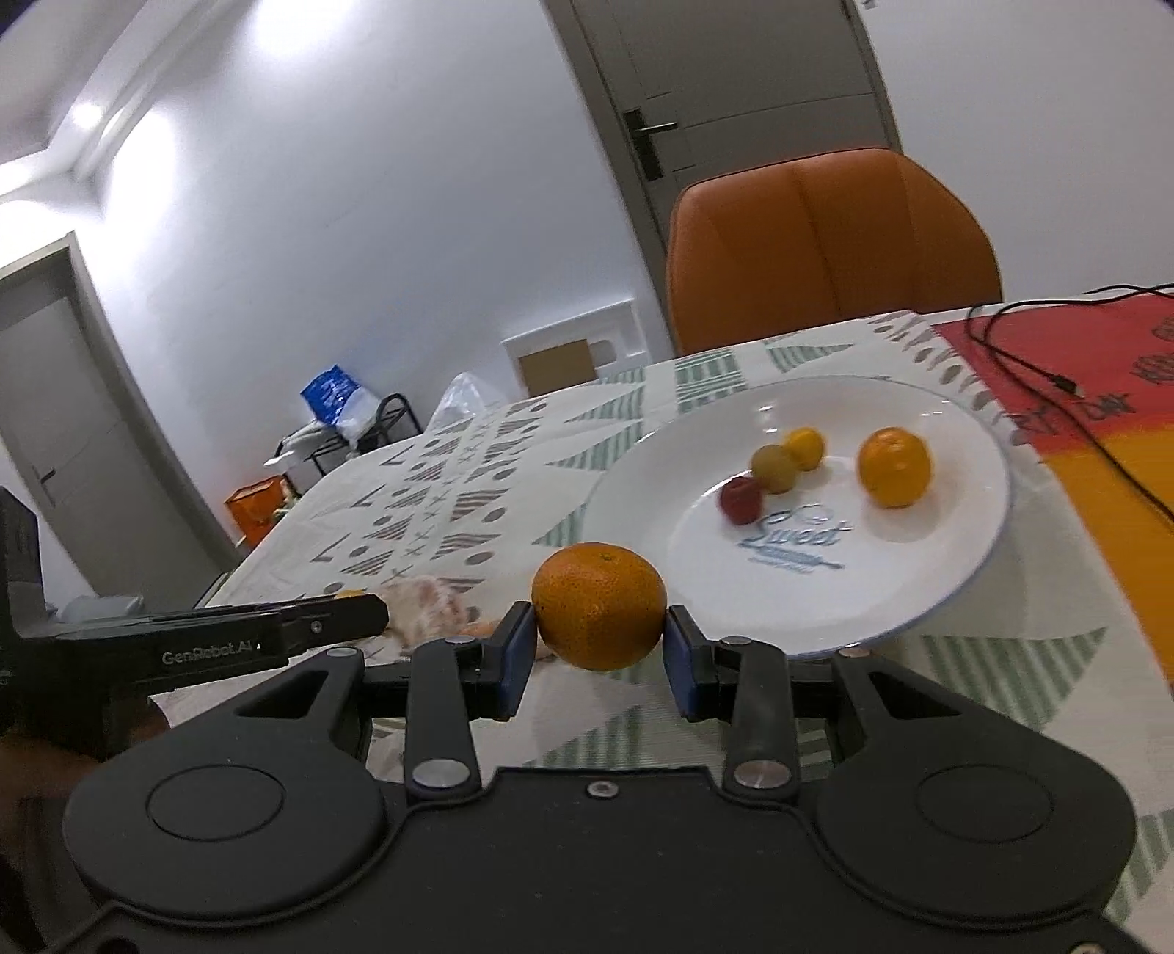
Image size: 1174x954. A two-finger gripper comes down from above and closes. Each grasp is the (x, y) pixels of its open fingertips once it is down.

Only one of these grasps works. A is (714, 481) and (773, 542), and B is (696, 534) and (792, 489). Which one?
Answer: A

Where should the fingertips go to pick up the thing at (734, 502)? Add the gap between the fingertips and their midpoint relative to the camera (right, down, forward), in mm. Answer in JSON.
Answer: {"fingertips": [[706, 488], [785, 531]], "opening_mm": 61, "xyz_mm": [73, 12, 278]}

